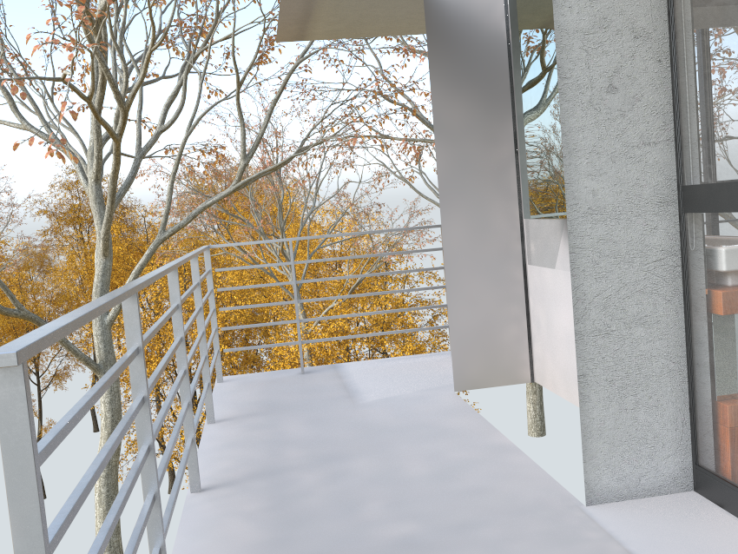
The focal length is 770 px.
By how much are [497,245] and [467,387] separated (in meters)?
0.84

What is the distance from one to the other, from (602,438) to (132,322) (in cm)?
163

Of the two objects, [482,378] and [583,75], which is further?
[482,378]

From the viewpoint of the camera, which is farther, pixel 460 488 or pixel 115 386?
pixel 115 386

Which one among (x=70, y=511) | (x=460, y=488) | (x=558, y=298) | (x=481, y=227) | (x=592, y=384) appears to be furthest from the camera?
(x=481, y=227)

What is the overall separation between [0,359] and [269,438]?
114 inches

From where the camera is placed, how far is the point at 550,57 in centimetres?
328

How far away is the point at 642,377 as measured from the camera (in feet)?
8.82

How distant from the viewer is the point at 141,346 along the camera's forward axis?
2058 millimetres

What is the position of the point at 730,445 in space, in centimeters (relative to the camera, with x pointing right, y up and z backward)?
(111, -51, -236)

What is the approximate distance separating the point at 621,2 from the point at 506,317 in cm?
223

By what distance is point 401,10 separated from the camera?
481 centimetres

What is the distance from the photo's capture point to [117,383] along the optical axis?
51.4 ft

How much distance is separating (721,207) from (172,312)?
1.93 meters

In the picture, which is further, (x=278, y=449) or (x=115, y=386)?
(x=115, y=386)

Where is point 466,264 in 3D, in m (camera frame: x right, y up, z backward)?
(0.56, 0.07, -4.43)

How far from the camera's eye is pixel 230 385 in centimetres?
519

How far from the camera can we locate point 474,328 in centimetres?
446

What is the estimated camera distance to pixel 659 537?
241 cm

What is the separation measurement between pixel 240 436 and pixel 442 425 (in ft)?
3.37

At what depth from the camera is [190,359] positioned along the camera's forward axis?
3.38 meters

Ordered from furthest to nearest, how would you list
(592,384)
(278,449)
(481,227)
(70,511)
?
(481,227)
(278,449)
(592,384)
(70,511)

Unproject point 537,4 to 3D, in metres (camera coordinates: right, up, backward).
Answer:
(0.74, 1.19, -3.36)
